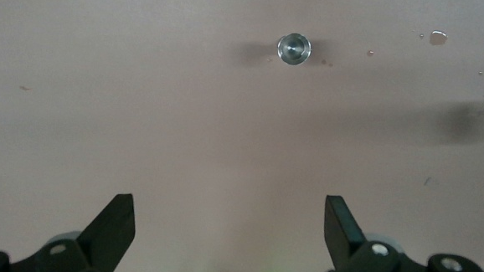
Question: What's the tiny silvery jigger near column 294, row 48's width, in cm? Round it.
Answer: Probably around 6cm.

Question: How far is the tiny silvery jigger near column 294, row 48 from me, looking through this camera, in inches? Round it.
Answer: Maybe 19in.

